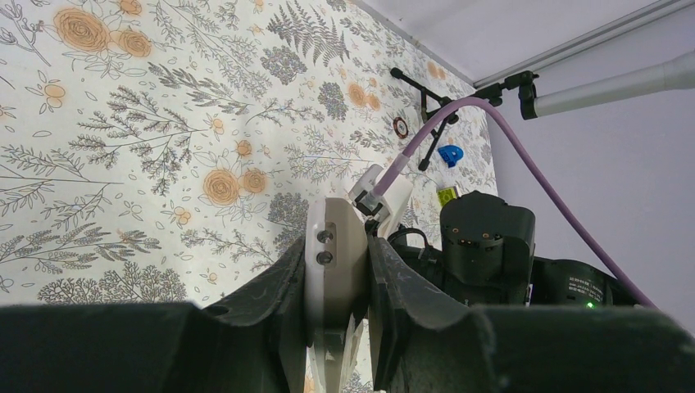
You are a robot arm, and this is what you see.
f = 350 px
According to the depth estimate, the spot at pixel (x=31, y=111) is 27.3 centimeters from the camera.
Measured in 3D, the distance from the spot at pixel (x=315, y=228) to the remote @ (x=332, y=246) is 0.9 centimeters.
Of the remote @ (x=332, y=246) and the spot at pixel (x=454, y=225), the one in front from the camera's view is the remote @ (x=332, y=246).
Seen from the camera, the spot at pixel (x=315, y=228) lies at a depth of 11.9 centimeters.
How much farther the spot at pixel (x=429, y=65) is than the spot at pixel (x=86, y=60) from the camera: 45.7 centimeters.
